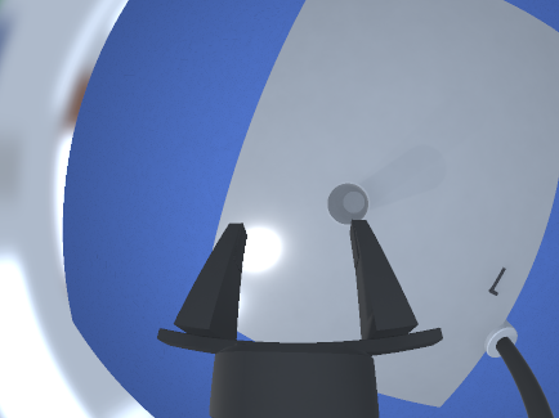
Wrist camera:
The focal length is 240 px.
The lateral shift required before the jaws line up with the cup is 86 millimetres right.
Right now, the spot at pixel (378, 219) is 369 millimetres from the gripper tips.
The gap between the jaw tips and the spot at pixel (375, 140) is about 390 millimetres.
